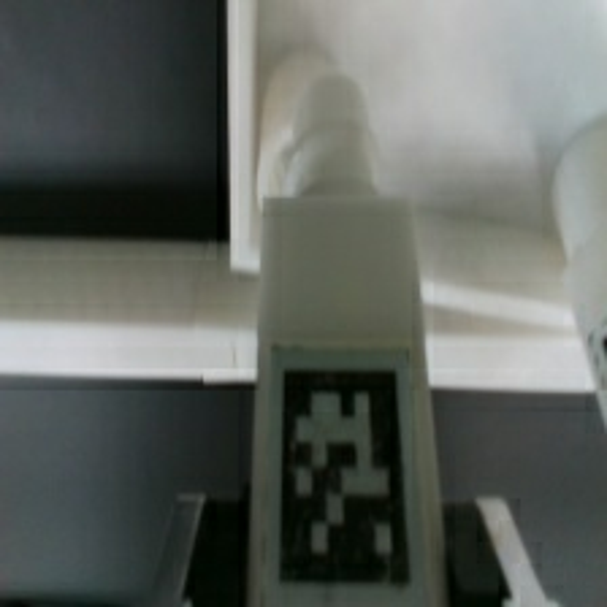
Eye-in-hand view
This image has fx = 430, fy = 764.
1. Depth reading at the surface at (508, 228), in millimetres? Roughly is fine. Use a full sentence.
The distance from the camera to the surface at (508, 228) is 178 millimeters.
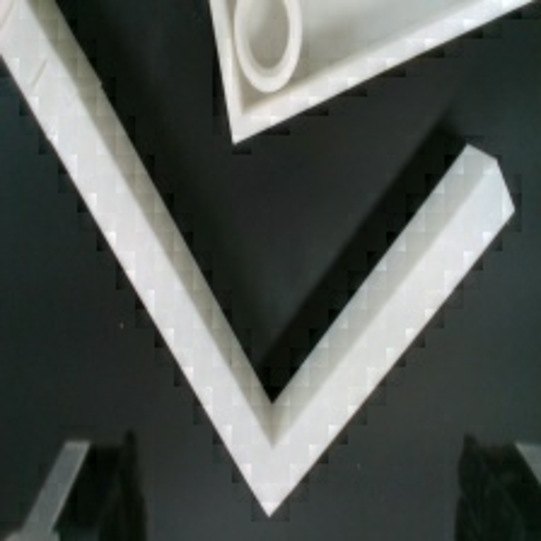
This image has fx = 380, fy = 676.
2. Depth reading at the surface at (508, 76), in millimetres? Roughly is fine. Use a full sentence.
The distance from the camera to the surface at (508, 76) is 219 millimeters.
